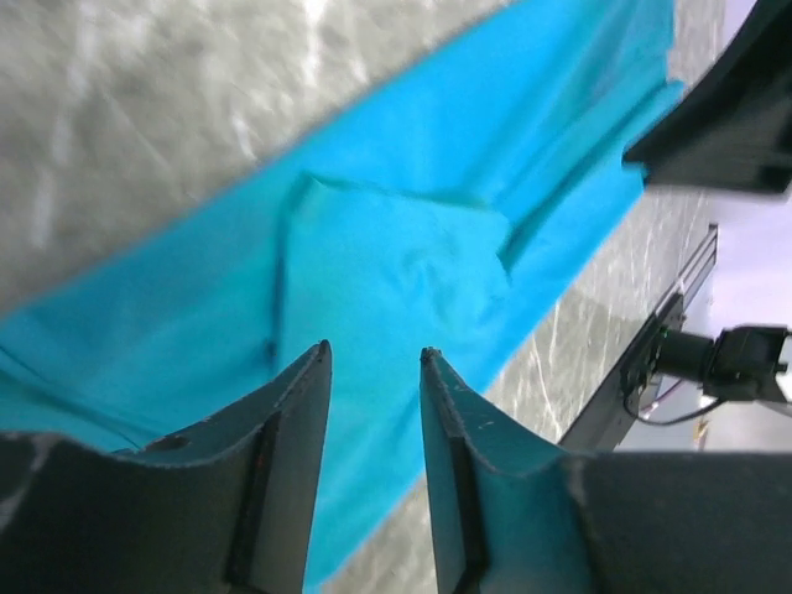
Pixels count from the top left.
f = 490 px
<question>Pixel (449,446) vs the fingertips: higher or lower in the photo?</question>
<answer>Lower.</answer>
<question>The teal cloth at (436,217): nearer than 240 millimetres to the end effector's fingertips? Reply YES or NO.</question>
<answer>YES.</answer>
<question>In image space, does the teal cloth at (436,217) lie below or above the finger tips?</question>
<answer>Above.</answer>
